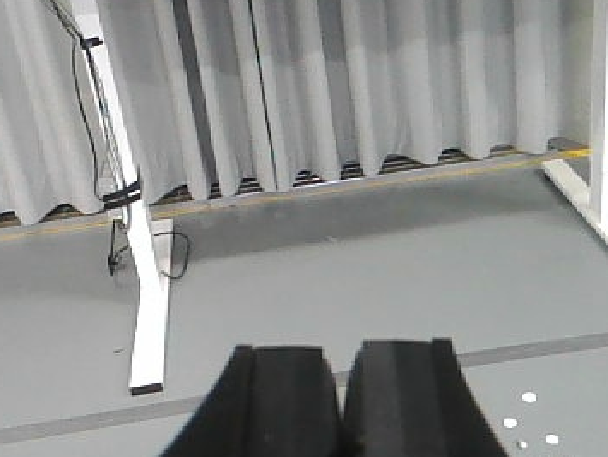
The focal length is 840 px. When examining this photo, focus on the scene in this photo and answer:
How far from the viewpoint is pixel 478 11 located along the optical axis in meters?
2.114

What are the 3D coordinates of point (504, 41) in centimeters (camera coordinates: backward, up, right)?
(-217.9, 49.0, 52.6)

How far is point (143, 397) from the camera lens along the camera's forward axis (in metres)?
1.591

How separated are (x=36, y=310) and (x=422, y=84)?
3.570 ft

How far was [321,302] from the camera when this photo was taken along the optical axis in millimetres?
1815

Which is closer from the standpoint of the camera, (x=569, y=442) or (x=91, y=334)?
(x=569, y=442)

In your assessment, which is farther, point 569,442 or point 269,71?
point 269,71

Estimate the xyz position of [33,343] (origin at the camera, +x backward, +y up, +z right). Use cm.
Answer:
(-179.3, -23.5, -55.6)

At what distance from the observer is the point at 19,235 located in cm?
224.0

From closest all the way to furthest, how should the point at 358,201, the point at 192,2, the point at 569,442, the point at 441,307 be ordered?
1. the point at 569,442
2. the point at 441,307
3. the point at 192,2
4. the point at 358,201

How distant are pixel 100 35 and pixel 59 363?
2.134ft

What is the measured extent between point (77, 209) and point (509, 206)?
1.130m

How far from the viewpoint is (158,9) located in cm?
202.0

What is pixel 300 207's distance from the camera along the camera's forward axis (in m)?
2.220

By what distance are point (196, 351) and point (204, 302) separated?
0.582 feet

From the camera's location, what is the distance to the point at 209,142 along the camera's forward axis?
2197mm

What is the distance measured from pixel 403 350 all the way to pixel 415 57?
2.103 m

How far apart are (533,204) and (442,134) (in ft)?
1.125

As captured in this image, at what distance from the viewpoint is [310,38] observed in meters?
2.079

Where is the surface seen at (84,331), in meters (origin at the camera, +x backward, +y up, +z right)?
(-1.810, -0.214, -0.457)

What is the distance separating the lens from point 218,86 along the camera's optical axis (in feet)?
6.986

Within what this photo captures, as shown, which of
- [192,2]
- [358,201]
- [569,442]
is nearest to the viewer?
[569,442]

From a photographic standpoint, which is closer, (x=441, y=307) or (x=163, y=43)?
(x=441, y=307)
